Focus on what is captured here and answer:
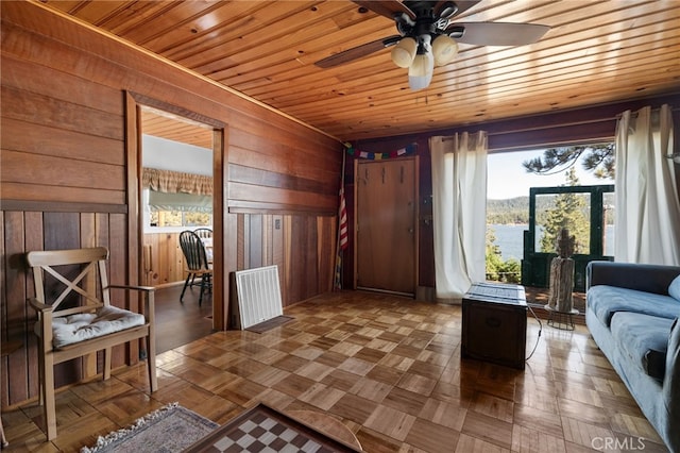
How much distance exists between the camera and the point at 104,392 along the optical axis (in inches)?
74.5

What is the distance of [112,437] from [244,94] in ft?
9.33

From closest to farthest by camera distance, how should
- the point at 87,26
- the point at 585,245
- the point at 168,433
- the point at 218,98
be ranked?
the point at 168,433 → the point at 87,26 → the point at 218,98 → the point at 585,245

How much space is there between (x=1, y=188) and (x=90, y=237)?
20.0 inches

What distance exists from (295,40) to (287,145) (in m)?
1.70

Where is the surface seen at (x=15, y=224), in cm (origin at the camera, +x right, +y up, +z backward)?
(-185, 1, -173)

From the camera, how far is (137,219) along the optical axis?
229 cm

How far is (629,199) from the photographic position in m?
3.05

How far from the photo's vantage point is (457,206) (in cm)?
390

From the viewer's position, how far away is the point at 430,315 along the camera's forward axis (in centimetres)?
352

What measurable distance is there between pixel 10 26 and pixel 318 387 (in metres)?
2.74

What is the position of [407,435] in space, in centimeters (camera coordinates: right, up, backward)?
(34, -107, -155)

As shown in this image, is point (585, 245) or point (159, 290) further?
point (159, 290)

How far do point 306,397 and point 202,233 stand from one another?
14.1 ft

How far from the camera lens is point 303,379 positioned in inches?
81.8

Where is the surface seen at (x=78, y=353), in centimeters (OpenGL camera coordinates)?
(-139, -67, -161)

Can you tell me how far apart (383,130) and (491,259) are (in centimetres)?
233

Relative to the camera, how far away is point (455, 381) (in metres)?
2.07

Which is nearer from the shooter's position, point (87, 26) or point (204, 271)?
point (87, 26)

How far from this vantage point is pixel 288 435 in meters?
1.04

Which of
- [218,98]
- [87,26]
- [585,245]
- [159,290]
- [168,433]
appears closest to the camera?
[168,433]

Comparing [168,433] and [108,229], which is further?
[108,229]

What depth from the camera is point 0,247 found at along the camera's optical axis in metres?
1.69
